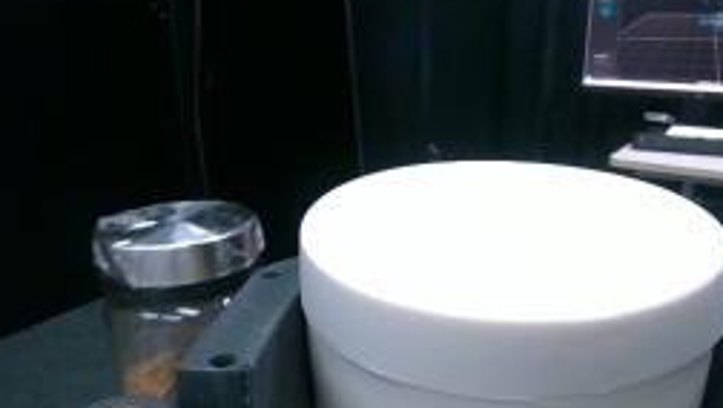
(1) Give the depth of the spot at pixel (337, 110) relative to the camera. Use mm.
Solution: 1391mm
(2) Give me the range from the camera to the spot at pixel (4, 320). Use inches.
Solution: 48.3in
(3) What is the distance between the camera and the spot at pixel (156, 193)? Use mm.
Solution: 1503mm
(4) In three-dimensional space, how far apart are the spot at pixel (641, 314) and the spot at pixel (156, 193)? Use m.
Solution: 1.527m
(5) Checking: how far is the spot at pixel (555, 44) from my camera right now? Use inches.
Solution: 75.2in
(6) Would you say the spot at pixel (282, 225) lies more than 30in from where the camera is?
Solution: yes
